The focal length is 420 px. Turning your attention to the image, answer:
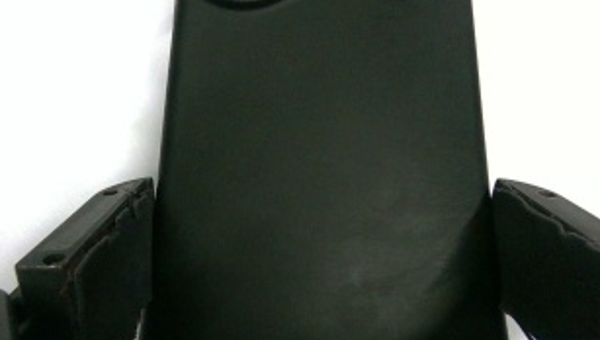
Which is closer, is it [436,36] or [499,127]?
[436,36]

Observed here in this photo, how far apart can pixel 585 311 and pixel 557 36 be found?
0.11 metres

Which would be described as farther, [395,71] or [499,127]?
[499,127]

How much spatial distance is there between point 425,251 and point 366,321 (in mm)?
18

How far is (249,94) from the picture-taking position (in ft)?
0.30

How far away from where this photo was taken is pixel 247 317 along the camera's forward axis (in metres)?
0.08

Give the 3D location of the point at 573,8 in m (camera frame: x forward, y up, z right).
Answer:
(0.148, 0.054, 0.091)

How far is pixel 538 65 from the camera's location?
13.9 centimetres

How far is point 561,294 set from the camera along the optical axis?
0.07m

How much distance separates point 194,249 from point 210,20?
49 millimetres

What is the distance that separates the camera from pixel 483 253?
0.09 meters

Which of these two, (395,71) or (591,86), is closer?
(395,71)

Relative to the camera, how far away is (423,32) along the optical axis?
9.7cm

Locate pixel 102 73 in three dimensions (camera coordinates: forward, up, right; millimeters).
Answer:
(129, 30, -61)

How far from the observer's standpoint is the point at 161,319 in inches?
3.11

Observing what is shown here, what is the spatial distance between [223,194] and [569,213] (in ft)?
0.20

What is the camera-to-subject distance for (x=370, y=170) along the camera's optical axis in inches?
3.44

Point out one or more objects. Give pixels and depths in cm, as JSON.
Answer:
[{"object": "case", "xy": [327, 151], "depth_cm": 8.8}]
